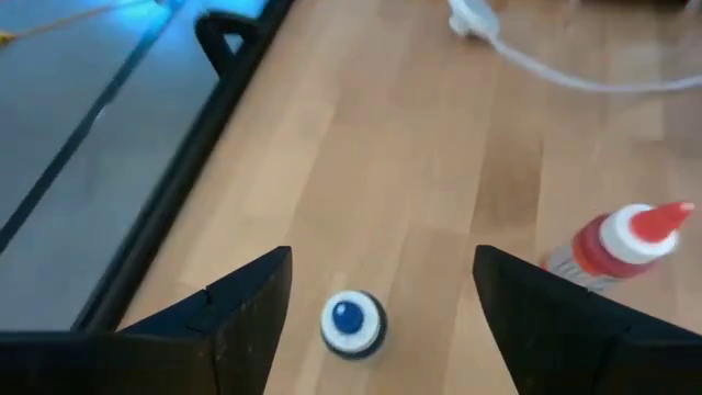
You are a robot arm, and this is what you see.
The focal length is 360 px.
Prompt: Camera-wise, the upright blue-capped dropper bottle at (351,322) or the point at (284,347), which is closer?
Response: The upright blue-capped dropper bottle at (351,322)

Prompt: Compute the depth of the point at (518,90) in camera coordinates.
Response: 32.2 cm

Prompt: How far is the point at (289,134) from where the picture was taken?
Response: 33.1 cm

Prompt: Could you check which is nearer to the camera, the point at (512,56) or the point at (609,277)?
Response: The point at (609,277)

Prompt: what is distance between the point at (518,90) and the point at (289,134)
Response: 21.4 cm

